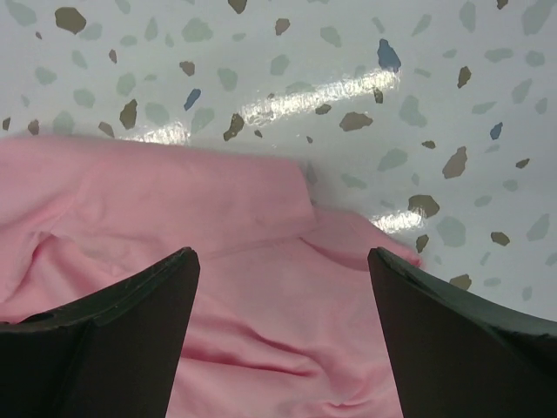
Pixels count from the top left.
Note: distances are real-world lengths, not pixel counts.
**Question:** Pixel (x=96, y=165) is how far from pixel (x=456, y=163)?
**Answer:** 23.1 centimeters.

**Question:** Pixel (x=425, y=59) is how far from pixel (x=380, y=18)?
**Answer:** 3.7 centimeters.

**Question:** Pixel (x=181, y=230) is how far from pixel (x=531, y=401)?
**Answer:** 19.9 centimeters.

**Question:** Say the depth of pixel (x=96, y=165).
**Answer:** 21.2 centimeters.

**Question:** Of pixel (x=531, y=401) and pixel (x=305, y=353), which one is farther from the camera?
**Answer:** Pixel (x=305, y=353).

